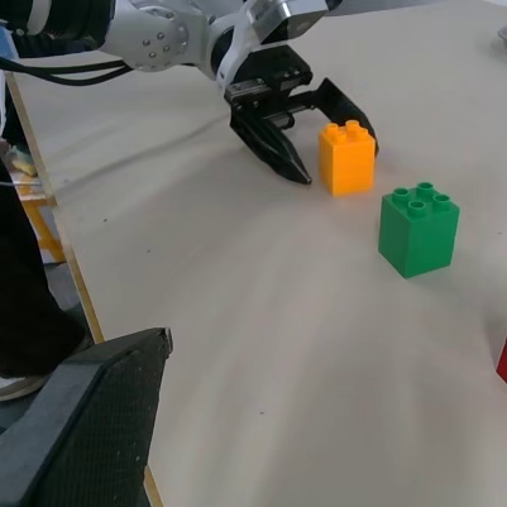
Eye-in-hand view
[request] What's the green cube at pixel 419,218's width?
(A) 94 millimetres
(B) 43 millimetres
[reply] B
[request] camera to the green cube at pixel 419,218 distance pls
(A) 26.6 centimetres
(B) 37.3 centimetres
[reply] A
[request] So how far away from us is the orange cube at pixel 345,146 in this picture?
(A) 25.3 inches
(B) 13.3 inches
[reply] B
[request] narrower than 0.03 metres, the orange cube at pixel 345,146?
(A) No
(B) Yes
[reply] A
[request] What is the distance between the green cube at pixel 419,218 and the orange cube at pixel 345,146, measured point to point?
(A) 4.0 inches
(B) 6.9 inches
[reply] A
